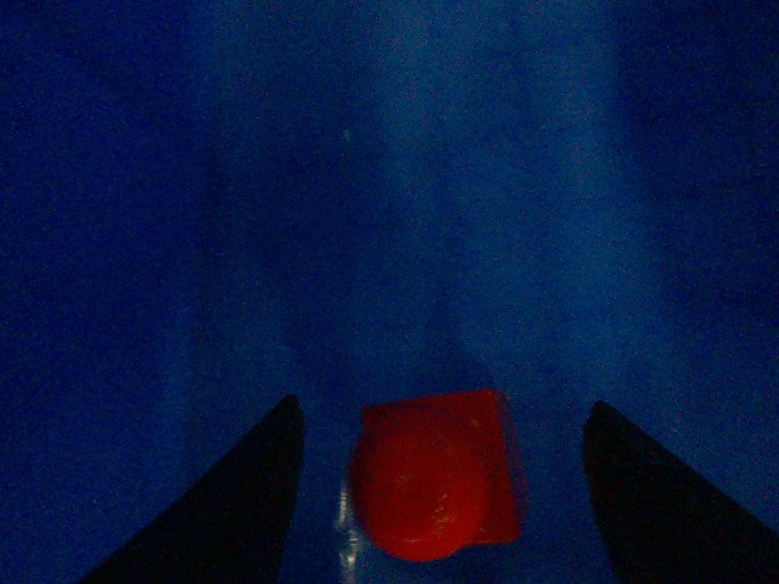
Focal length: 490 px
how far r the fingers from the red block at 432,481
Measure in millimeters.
16mm from the fingertips.

